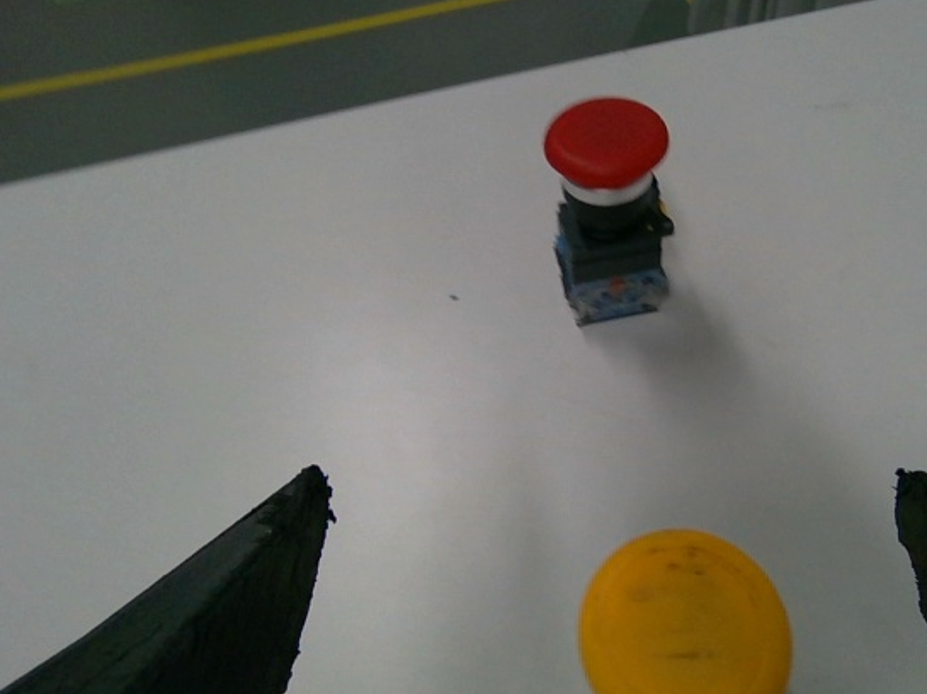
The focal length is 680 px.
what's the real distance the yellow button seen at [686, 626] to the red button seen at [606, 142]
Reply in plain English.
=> Roughly 13.5 cm in a straight line.
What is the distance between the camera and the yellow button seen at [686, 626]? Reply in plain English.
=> Its depth is about 11.6 cm.
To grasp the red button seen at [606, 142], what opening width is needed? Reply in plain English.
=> It measures about 3.6 cm.
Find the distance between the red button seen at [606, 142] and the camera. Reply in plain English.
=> That's 19.8 cm.
